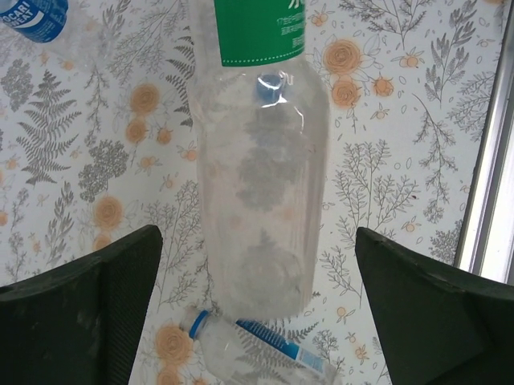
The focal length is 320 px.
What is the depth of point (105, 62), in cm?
40.6
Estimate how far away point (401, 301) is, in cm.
10.3
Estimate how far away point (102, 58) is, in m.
0.408
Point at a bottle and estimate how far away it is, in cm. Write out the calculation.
Position in the image: (259, 106)
Opposite edges: (197, 160), (325, 160)
Apparent size = 325 - 197 = 128 px
Actual size ≈ 14.5 cm
Distance from the camera = focal length · actual size / apparent size = 320 · 14.5 / 128 = 36.2 cm
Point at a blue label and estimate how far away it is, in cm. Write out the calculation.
Position in the image: (259, 330)
Opposite edges: (242, 320), (297, 353)
Apparent size = √((297 - 242)² + (353 - 320)²) = 64 px
Actual size ≈ 5.9 cm
Distance from the camera = focal length · actual size / apparent size = 320 · 5.9 / 64 = 29.5 cm
